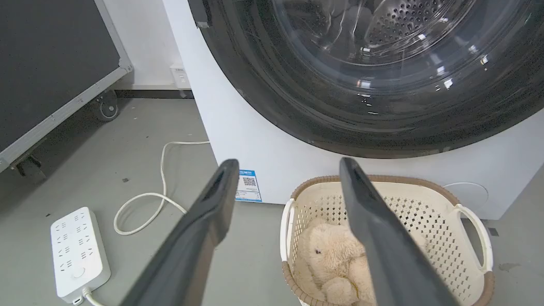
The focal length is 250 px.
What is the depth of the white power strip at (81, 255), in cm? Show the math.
Real span: about 10.8 cm
Edge pixels: (53, 263), (103, 249)
Span in pixels = sqrt((103 - 53)^2 + (263 - 249)^2) = 52 px
Depth = focal length * real span / span in pixels = 250 * 10.8 / 52 = 51.9 cm
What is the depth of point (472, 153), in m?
0.428
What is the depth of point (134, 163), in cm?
81.8
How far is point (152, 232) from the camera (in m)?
0.609
